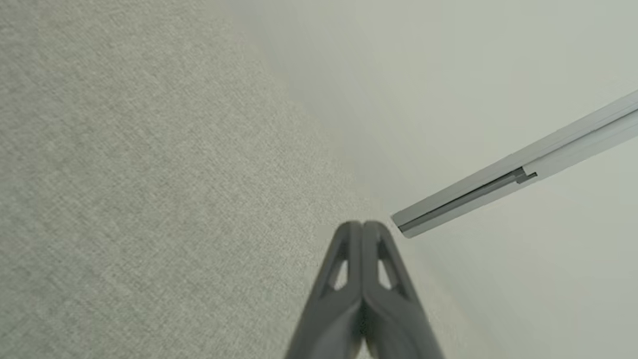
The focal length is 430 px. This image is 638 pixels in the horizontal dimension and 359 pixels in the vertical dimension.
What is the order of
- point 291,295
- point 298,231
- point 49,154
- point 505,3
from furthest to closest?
point 505,3
point 298,231
point 291,295
point 49,154

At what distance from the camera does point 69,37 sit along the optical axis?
0.751 ft

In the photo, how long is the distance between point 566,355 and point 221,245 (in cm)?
87.5

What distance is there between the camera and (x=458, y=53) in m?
0.631

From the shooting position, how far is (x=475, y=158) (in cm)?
69.0

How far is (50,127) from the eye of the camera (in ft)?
0.638

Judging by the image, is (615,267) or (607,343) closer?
(615,267)

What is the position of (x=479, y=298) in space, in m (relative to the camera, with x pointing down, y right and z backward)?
(0.239, 0.322, -0.808)

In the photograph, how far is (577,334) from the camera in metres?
0.778

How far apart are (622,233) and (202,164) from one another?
0.735 m

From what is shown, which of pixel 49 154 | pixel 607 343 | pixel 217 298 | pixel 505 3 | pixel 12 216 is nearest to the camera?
pixel 12 216

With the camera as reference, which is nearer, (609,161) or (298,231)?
(298,231)

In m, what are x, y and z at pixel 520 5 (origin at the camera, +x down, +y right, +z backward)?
(-0.248, 0.287, -0.582)

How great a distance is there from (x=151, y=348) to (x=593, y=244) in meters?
0.764

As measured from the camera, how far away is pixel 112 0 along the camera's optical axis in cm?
27.1

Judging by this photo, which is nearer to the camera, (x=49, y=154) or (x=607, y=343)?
(x=49, y=154)

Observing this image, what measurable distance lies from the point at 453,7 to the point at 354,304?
62.6cm

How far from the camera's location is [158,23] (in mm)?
295

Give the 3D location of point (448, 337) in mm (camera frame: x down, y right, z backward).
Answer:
(154, 125, -391)

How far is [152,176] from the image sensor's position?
0.222 m

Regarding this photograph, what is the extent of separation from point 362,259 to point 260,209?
0.188 metres

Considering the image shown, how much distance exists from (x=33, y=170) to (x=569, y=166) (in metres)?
0.709

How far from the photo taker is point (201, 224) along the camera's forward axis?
0.751ft
